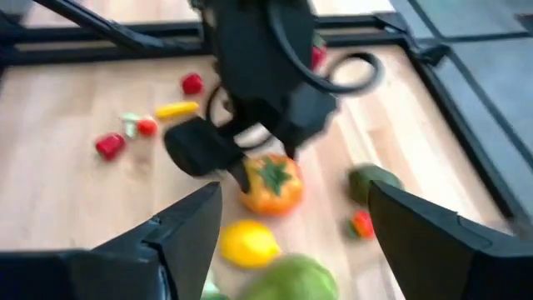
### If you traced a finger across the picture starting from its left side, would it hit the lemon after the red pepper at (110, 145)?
yes

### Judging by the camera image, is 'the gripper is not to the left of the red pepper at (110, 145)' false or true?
true

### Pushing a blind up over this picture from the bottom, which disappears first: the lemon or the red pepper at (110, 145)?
the lemon

